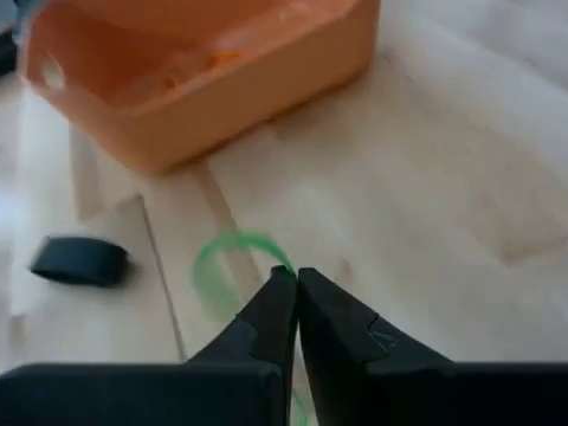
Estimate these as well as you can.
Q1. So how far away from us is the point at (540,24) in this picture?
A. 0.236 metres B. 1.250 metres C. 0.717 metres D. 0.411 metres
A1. A

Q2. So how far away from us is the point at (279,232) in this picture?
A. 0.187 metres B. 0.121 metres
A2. A

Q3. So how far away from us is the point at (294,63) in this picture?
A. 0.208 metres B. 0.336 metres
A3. A

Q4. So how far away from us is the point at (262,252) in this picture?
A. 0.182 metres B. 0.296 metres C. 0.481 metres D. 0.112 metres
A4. A

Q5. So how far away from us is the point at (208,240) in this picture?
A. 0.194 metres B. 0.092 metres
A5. A

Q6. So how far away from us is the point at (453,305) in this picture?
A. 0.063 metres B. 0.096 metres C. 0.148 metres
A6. C

